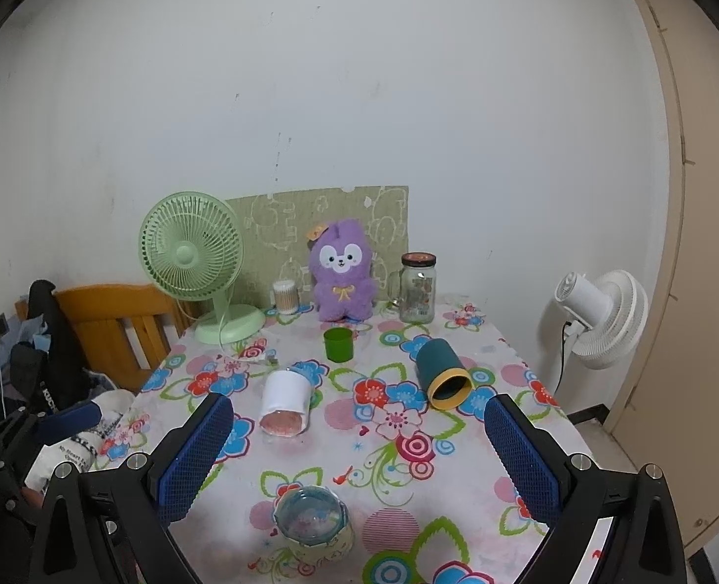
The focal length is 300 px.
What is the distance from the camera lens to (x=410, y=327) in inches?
24.87

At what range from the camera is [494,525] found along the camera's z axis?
0.719ft

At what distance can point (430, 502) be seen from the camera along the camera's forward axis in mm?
260

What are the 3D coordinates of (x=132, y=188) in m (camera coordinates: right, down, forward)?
(-0.596, -0.284, 0.605)

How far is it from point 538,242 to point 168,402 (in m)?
0.946

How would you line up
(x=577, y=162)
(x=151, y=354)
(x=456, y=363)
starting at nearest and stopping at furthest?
(x=456, y=363), (x=577, y=162), (x=151, y=354)

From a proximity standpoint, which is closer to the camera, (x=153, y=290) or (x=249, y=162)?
(x=249, y=162)

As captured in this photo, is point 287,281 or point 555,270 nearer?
point 287,281

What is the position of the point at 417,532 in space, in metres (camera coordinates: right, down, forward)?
(0.059, 0.237, 0.227)

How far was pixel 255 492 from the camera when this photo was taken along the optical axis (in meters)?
0.277

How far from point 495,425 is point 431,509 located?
0.778 feet

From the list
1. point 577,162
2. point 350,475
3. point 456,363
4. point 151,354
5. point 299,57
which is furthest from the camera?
point 151,354

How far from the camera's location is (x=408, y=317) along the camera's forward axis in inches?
25.41

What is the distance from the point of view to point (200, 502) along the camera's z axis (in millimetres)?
252

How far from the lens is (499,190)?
0.684m

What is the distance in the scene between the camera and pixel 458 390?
0.412 m

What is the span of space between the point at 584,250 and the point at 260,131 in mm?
964

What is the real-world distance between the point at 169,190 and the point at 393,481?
2.536ft

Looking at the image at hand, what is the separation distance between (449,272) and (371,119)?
1.401ft

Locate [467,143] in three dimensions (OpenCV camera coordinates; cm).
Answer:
(26.0, -36.3, 63.8)

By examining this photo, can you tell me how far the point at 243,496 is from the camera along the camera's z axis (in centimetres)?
27.1

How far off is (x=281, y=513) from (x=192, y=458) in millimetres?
187

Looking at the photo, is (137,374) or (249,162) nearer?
(249,162)
